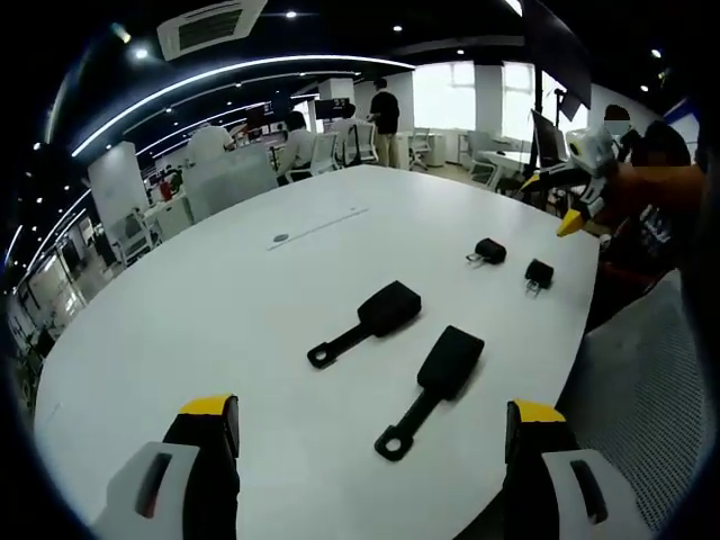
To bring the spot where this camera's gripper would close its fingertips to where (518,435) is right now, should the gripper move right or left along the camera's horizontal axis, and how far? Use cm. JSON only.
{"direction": "right", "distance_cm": 5.0}

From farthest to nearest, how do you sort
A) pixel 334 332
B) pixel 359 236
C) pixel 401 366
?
pixel 359 236 → pixel 334 332 → pixel 401 366

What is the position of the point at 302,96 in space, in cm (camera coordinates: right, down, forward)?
(-183.6, -509.5, 468.6)

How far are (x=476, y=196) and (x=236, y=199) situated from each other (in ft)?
3.365

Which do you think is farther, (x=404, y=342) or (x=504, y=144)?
(x=504, y=144)

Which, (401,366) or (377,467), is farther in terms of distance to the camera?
(401,366)

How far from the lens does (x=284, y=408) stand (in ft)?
0.739

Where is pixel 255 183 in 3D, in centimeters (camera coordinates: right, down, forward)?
(-56.0, -50.1, 99.2)

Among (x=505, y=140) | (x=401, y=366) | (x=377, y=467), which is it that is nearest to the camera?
(x=377, y=467)

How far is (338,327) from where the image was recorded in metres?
0.313

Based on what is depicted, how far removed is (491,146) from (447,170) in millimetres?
1208

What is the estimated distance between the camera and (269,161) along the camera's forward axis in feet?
3.280

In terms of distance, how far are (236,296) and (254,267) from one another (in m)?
0.090

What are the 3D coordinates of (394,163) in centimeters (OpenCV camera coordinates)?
(35.7, -185.7, 325.9)

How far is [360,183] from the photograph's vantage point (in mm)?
838

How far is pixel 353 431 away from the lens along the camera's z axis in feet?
0.672

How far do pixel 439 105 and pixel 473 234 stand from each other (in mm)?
4910

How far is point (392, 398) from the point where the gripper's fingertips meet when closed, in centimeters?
13.1

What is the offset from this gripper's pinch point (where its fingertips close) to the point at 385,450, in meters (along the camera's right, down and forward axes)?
(0.010, 0.095, 0.070)

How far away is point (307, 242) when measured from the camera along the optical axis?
50.5 cm

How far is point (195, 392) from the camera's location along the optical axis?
0.767 ft

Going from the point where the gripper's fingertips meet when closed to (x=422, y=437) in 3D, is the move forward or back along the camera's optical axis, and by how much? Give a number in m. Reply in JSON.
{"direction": "forward", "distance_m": 0.079}

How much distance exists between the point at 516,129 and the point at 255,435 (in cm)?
481.5

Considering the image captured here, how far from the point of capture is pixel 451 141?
12.555ft

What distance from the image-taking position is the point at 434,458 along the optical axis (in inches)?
6.90

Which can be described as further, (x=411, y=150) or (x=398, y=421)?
(x=411, y=150)
